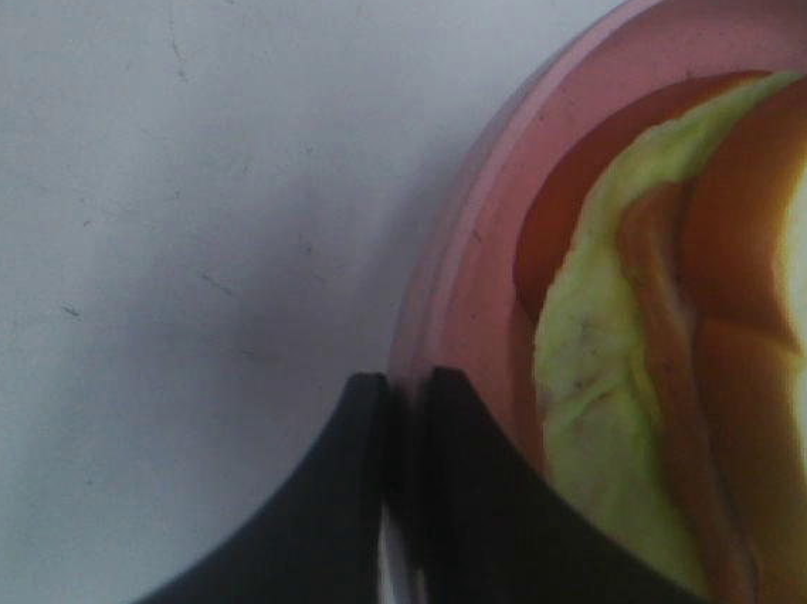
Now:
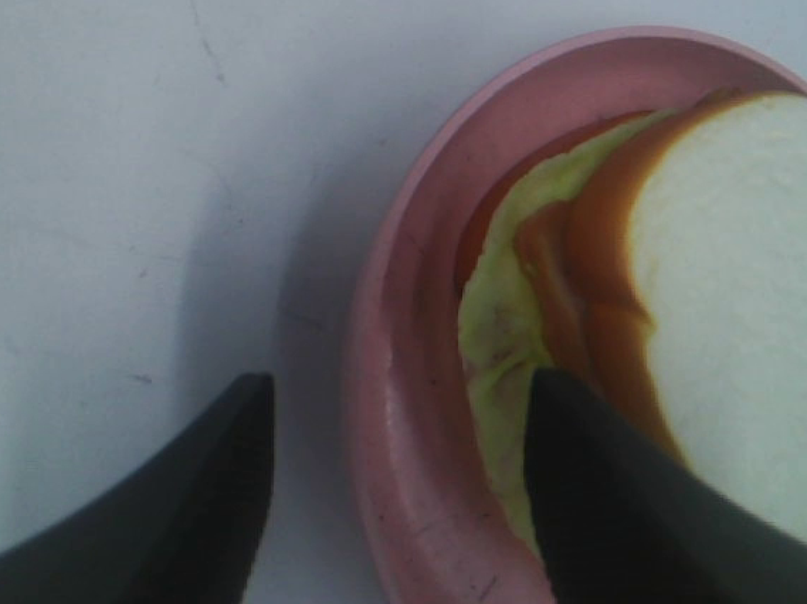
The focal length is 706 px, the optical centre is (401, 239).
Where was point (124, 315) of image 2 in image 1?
[64, 254]
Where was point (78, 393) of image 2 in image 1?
[14, 312]
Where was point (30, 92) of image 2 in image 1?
[18, 58]
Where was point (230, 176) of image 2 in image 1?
[176, 155]
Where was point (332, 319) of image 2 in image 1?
[243, 289]
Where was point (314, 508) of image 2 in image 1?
[201, 445]
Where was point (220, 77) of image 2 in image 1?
[181, 73]
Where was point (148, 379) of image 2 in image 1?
[76, 311]
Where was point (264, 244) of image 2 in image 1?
[195, 216]
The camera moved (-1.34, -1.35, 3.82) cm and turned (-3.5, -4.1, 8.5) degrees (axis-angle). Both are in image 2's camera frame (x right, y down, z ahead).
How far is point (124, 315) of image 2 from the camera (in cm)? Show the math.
Same point in image 1: (64, 254)
Lens distortion: small
With the camera's turn undone = (64, 254) rotated by (3.5, 4.1, -8.5) degrees = (127, 256)
Shift in y = 256 - 315 = -59 px
Pixels from centre = 256 - 239 = 17 px
Depth = (focal length * move down - pixels from centre * move ahead) / shift = (706 * (-1.35) - 17 * 3.82) / (-59) = (-953.1 - 64.94) / (-59) = -1018.04 / (-59) = 17.3 cm
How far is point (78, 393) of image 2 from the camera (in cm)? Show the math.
Same point in image 1: (14, 312)
Lens distortion: small
With the camera's turn undone = (14, 312) rotated by (3.5, 4.1, -8.5) degrees = (91, 317)
Shift in y = 317 - 393 = -76 px
Pixels from centre = 317 - 239 = 78 px
Depth = (focal length * move down - pixels from centre * move ahead) / shift = (706 * (-1.35) - 78 * 3.82) / (-76) = (-953.1 - 297.96) / (-76) = -1251.06 / (-76) = 16.5 cm
